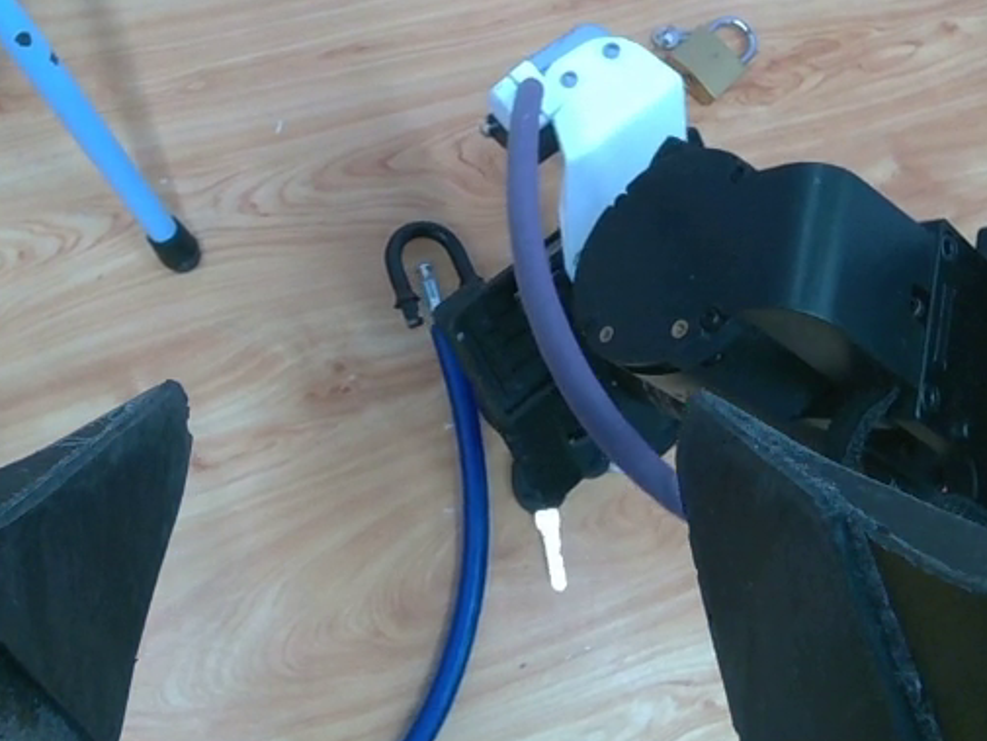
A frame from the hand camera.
**Question:** Do you know how far the fingertips are from the key at [554, 534]?
**Answer:** About 0.272 m.

**Question:** how much distance between gripper fingers and the small brass padlock
**Answer:** About 0.389 m.

